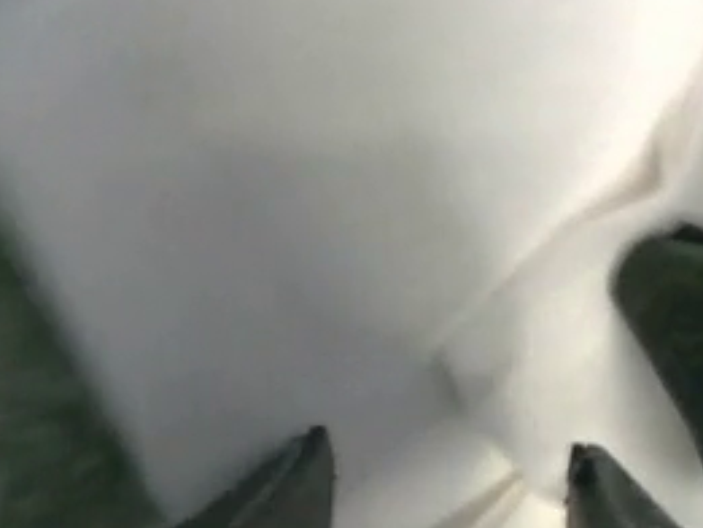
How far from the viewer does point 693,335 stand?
16.1 cm

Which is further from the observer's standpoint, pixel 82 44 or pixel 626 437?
pixel 626 437

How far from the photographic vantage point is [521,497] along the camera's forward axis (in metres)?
0.187

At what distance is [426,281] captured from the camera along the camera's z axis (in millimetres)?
156

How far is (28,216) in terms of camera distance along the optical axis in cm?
11.9

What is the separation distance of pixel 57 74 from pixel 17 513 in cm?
5.3

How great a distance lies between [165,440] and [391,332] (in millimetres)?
36

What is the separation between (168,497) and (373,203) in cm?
4.8

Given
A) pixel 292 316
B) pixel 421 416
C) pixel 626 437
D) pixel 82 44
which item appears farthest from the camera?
pixel 626 437

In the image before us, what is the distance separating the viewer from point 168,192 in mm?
128

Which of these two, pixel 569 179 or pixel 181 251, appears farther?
pixel 569 179

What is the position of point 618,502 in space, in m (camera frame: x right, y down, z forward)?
(0.029, 0.026, 0.112)

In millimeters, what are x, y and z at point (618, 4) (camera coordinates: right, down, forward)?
(40, -39, 158)

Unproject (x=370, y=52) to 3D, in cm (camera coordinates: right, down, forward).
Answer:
(0.3, -2.7, 13.7)

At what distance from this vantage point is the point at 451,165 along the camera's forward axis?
15.1 centimetres

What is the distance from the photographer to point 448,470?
0.173 meters

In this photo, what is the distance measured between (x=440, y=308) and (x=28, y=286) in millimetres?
62

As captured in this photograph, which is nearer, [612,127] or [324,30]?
[324,30]

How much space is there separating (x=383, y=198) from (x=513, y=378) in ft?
0.146

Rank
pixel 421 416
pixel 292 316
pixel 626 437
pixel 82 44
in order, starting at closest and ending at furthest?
pixel 82 44 < pixel 292 316 < pixel 421 416 < pixel 626 437

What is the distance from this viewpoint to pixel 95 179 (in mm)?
122

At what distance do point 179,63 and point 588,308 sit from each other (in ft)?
0.279

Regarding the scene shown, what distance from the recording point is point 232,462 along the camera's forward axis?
14.7 cm
